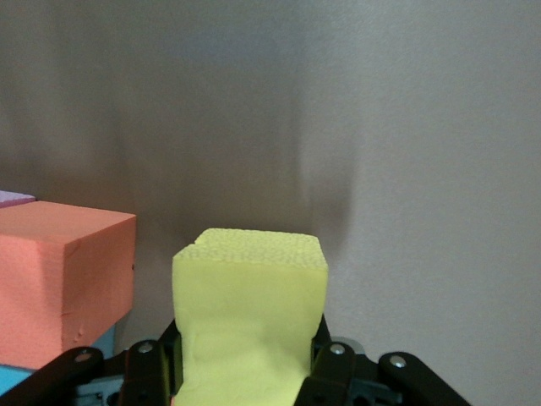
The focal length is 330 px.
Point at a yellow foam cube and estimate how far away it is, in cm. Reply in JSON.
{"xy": [250, 288], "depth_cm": 12.1}
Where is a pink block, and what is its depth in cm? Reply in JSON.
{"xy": [8, 198], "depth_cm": 17.6}
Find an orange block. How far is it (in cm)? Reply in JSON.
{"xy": [66, 255], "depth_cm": 13.1}
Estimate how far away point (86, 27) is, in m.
0.172
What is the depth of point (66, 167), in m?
0.185
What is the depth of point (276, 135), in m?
0.177
